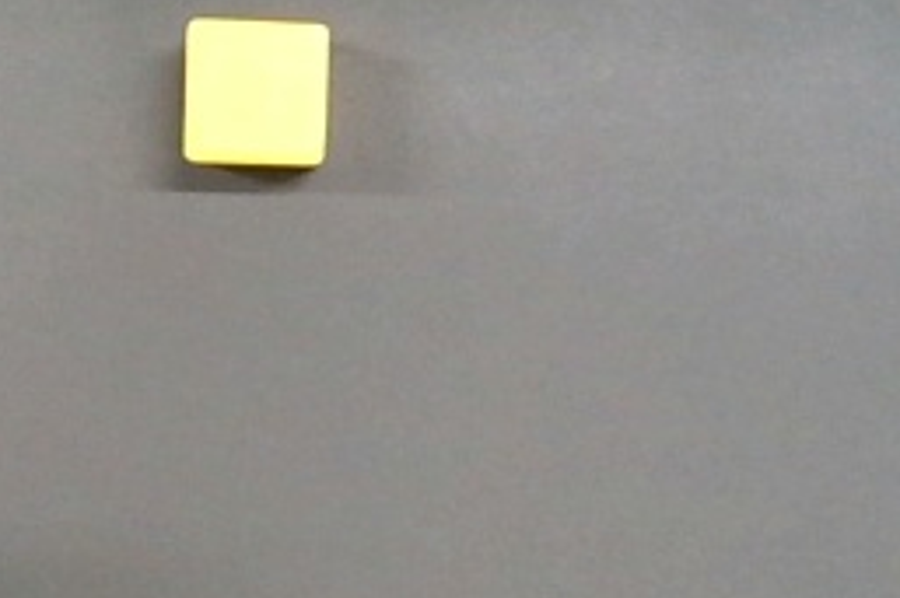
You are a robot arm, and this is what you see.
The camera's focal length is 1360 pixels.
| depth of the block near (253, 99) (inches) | 19 |
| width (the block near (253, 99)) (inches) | 2 |
